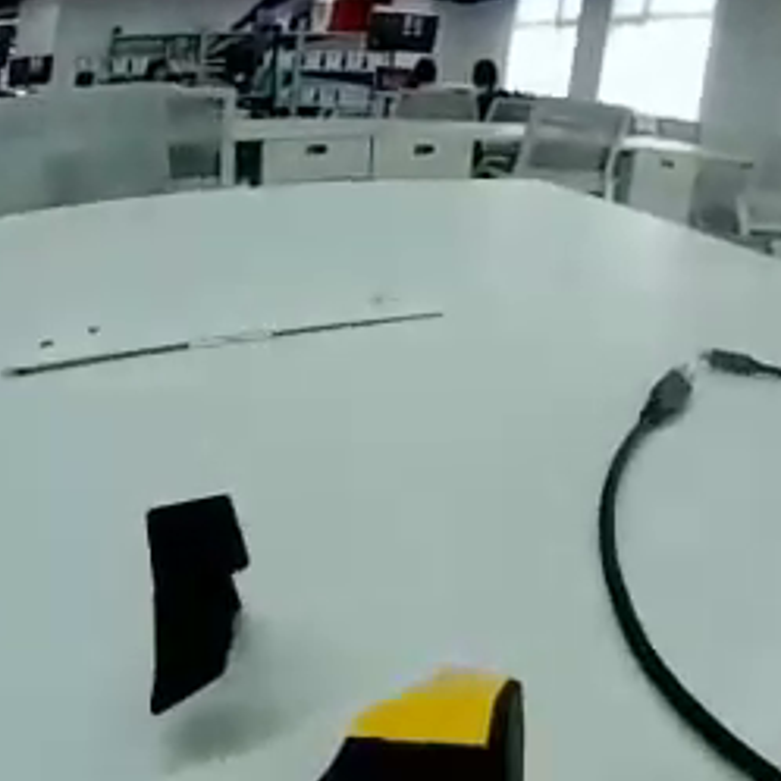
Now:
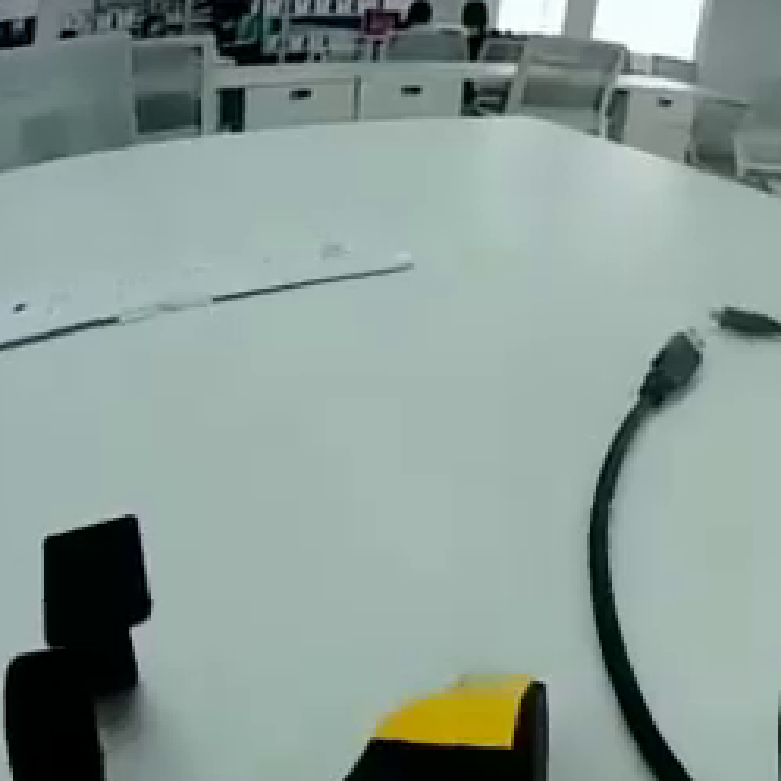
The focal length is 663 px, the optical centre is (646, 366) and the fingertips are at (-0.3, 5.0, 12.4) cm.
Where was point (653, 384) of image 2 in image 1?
[652, 410]
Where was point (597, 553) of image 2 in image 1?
[607, 550]
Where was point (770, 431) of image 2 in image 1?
[753, 451]
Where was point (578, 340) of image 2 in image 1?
[592, 379]
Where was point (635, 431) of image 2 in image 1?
[635, 450]
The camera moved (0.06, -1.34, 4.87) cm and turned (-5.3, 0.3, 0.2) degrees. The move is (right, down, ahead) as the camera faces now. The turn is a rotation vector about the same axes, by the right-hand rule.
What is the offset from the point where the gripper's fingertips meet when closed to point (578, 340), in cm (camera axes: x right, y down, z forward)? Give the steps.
Match in image 1: (592, 379)
Lens distortion: small
Without the rotation = (592, 379) rotated by (5.3, -0.3, -0.2) degrees = (588, 318)
Parallax in y = 318 - 340 = -22 px
Pixels from centre = 318 - 366 = -48 px
Depth = (focal length * move down - pixels from centre * move ahead) / parallax = (663 * (-1.34) - (-48) * 4.87) / (-22) = (-888.42 - (-233.76)) / (-22) = -654.66 / (-22) = 29.8 cm
Right of the camera = (x - centre x) * depth / focal length = (578 - 646) * 29.8 / 663 = -3.1 cm
Down from the camera = (y - centre y) * depth / focal length = (340 - 366) * 29.8 / 663 = -1.2 cm
Offset = (right, down, depth) - fingertips = (-3.1, -1.2, 29.8) - (-0.3, 5.0, 12.4) = (-2.8, -6.2, 17.4) cm
Between the fingers? no
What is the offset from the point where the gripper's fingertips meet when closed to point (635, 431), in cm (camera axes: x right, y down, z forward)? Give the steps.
Match in image 1: (635, 450)
Lens distortion: small
Without the rotation = (635, 450) rotated by (5.3, -0.3, -0.2) degrees = (632, 388)
Parallax in y = 388 - 431 = -43 px
Pixels from centre = 388 - 366 = 22 px
Depth = (focal length * move down - pixels from centre * move ahead) / parallax = (663 * (-1.34) - 22 * 4.87) / (-43) = (-888.42 - 107.14) / (-43) = -995.56 / (-43) = 23.2 cm
Right of the camera = (x - centre x) * depth / focal length = (635 - 646) * 23.2 / 663 = -0.4 cm
Down from the camera = (y - centre y) * depth / focal length = (431 - 366) * 23.2 / 663 = 2.3 cm
Offset = (right, down, depth) - fingertips = (-0.4, 2.3, 23.2) - (-0.3, 5.0, 12.4) = (-0.1, -2.7, 10.8) cm
Between the fingers? no
